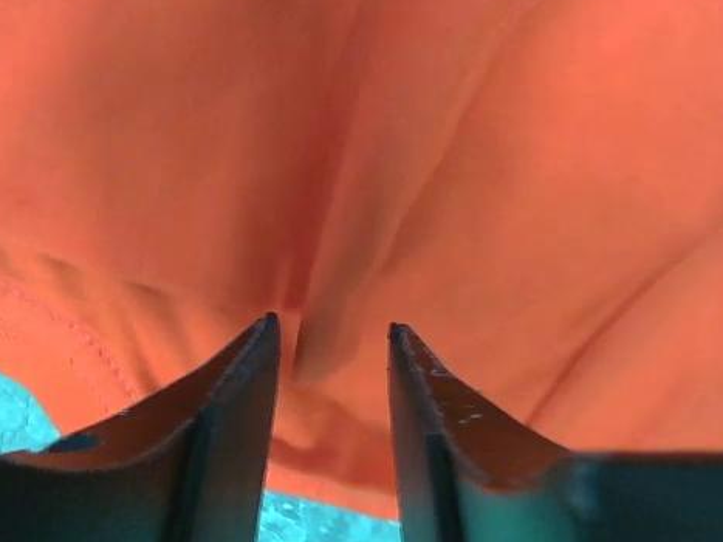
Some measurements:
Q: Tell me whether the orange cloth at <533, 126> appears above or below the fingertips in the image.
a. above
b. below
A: a. above
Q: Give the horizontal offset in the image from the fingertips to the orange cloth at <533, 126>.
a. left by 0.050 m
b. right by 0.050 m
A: b. right by 0.050 m
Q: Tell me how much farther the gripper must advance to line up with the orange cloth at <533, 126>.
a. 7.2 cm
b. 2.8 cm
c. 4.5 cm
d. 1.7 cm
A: c. 4.5 cm
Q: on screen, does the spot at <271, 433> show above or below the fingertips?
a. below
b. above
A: a. below
